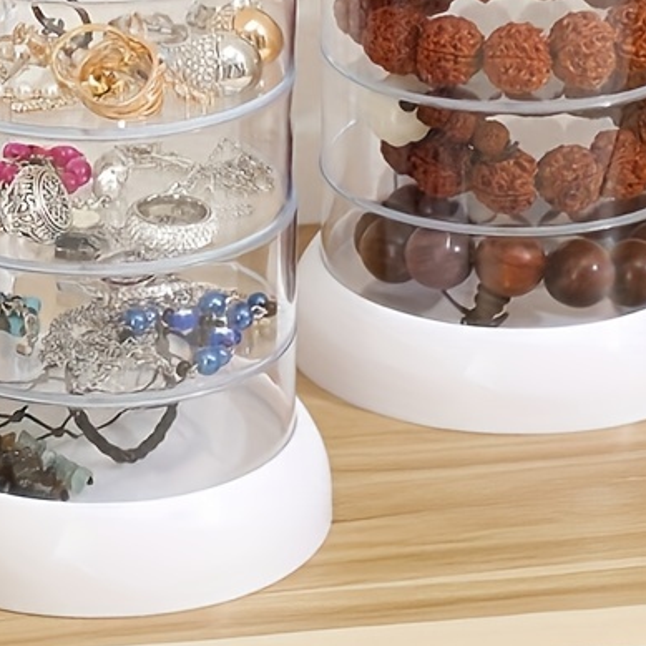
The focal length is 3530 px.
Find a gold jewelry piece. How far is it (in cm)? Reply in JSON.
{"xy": [108, 70], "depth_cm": 81.7}
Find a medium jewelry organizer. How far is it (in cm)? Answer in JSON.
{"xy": [512, 24], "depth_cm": 88.5}
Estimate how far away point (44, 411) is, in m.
0.856
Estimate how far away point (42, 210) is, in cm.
82.9
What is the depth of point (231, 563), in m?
0.832
